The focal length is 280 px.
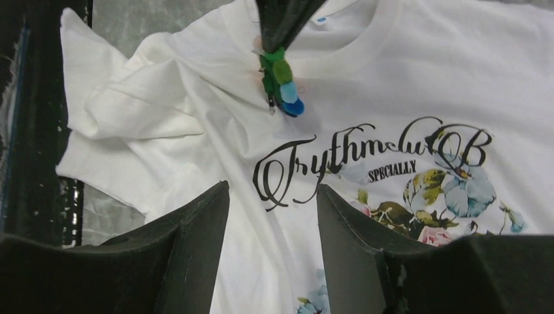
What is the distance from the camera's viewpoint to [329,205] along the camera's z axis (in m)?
0.109

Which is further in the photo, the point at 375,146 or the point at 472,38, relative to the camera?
the point at 472,38

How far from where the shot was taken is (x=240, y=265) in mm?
223

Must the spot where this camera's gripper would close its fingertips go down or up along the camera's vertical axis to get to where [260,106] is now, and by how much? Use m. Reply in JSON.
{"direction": "up", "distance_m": 0.063}

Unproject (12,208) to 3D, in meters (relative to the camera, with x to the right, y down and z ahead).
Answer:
(-0.231, 0.045, 0.240)

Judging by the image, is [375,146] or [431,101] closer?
[375,146]

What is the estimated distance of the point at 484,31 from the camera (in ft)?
0.949

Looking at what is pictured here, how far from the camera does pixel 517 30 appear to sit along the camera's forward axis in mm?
287

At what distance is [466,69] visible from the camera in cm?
28.0

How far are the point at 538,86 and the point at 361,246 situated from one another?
0.323m

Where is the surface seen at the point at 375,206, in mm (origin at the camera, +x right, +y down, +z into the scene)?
(80, 43, 241)

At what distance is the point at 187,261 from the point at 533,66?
361 millimetres

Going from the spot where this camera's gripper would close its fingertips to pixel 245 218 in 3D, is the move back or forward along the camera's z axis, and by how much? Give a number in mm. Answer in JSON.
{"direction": "forward", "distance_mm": 85}

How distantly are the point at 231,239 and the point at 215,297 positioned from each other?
4.4 cm

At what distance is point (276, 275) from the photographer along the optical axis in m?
0.223

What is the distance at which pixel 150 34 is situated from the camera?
297mm

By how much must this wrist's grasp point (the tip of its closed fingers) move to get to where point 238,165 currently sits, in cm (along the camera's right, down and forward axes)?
(-3.1, -1.1, 8.7)

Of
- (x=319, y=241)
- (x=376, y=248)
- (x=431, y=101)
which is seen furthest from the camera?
(x=431, y=101)

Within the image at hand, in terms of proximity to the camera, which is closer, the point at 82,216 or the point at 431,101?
the point at 82,216

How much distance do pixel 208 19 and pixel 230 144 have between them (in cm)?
15.2

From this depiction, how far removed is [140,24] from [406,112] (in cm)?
28.9

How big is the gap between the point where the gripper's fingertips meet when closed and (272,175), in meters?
0.100

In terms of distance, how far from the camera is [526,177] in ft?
0.815

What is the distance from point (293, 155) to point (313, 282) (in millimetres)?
103

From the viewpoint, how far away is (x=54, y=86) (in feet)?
0.906

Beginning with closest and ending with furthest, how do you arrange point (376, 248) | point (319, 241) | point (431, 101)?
1. point (376, 248)
2. point (319, 241)
3. point (431, 101)

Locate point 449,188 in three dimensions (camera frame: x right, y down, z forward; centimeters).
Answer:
(13.9, 2.7, 23.5)
